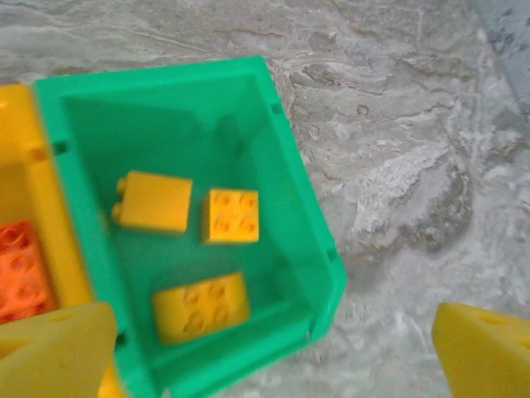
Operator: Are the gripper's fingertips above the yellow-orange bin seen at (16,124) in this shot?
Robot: No.
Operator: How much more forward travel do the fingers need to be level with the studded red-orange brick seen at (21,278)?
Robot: Approximately 2.7 inches.
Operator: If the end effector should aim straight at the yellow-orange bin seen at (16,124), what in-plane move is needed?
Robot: Left by 4.5 inches, up by 1.6 inches.
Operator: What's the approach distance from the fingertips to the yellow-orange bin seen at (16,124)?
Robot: Approximately 2.9 inches.
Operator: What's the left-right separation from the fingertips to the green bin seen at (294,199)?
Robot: Right by 0.5 inches.
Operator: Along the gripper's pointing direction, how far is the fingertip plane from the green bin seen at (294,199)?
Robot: Approximately 4.0 inches.
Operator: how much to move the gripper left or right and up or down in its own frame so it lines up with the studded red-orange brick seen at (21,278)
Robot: Left by 5.4 inches, down by 1.7 inches.
